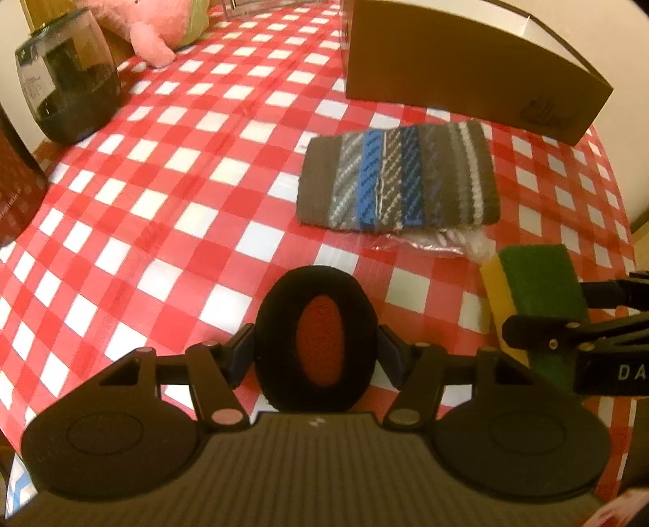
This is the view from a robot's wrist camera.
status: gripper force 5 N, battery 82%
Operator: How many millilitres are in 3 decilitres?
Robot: 3 decilitres is 300 millilitres.
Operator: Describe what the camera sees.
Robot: A black gripper reaches over a table with a red and white checked cloth, holding a black and red oval object, a folded striped knit, a green and yellow sponge, a cardboard box and a pink plush toy.
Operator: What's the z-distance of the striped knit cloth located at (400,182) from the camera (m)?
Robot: The depth is 0.196 m.
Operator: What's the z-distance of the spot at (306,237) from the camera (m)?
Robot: It's roughly 0.213 m from the lens.
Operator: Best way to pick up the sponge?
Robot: Squeeze it gently across its sides.
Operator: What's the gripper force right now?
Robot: The gripper force is 5 N.
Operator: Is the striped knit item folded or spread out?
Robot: It's folded into a compact rectangle.
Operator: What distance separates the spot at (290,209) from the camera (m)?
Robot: 0.224 m, roughly.
